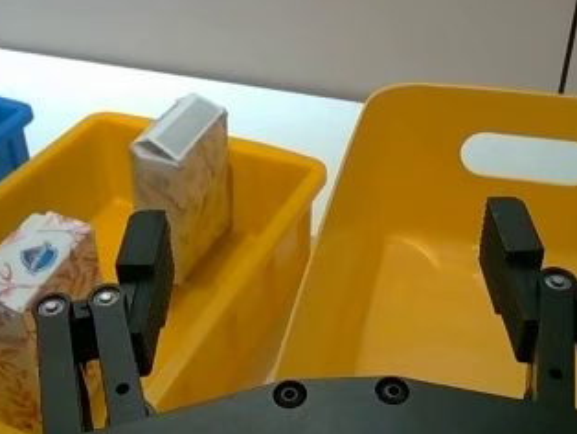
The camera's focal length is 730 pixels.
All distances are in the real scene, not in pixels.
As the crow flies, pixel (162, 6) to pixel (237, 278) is 15 in.
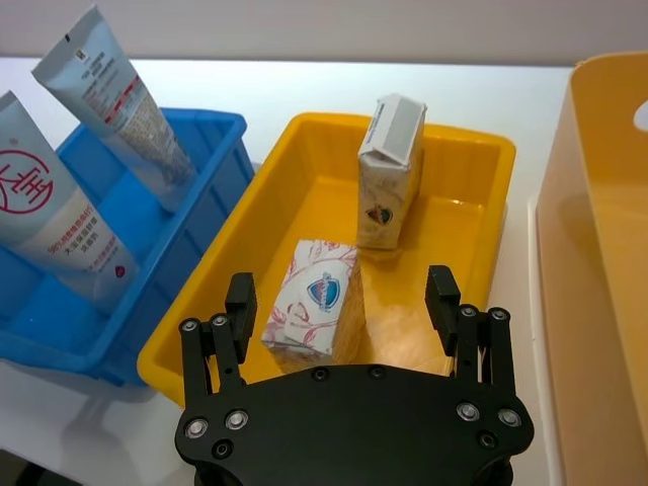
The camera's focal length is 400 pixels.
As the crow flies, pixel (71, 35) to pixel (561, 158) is 12 in.
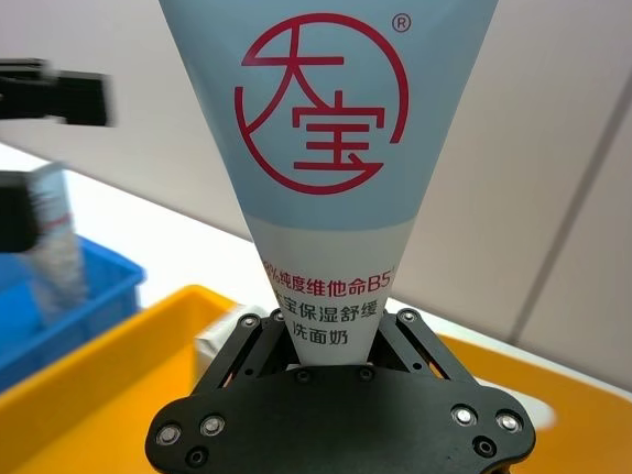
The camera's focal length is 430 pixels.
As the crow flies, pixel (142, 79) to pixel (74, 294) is 13 in.
